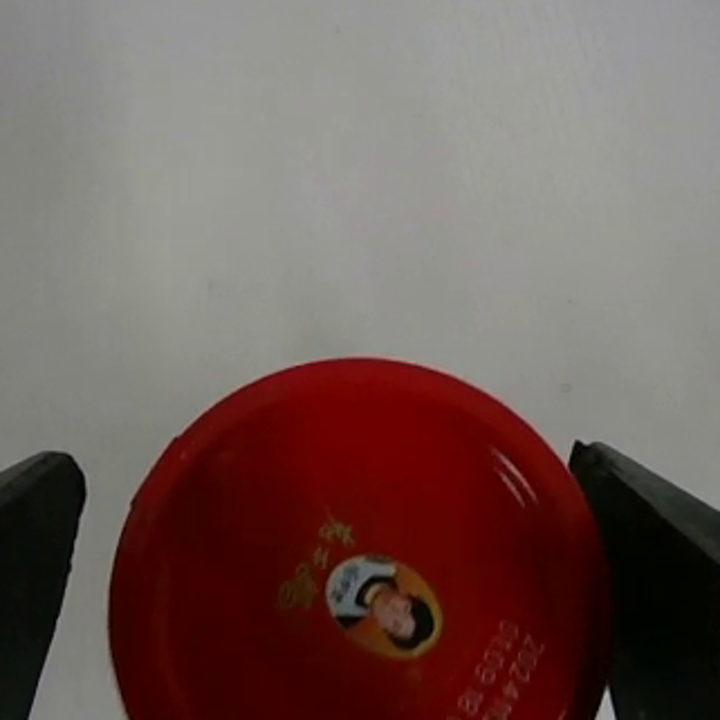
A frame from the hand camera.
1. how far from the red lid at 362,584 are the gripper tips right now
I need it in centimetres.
About 4.1 cm.
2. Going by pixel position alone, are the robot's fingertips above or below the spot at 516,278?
Below.
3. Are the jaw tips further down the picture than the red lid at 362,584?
No.
